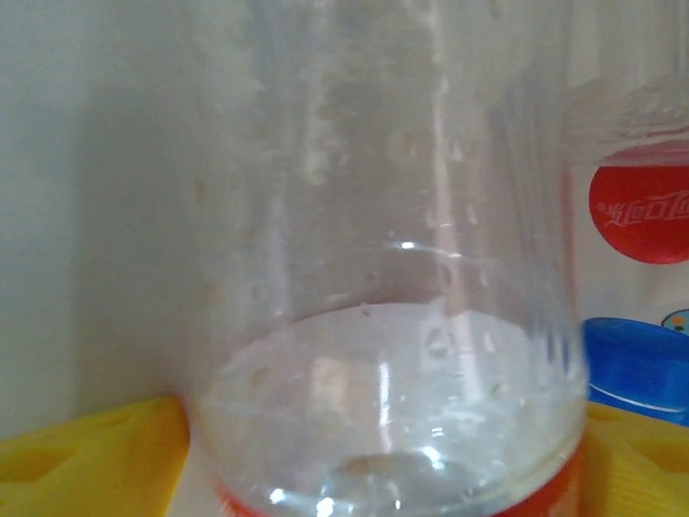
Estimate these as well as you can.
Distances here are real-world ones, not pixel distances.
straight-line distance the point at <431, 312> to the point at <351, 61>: 5.9 centimeters
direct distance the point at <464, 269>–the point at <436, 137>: 3.4 centimeters
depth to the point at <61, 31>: 6.7 centimeters
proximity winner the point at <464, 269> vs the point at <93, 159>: The point at <93, 159>
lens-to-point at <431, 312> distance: 10.1 centimeters
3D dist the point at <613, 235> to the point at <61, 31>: 12.1 centimeters
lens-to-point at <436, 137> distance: 10.1 centimeters
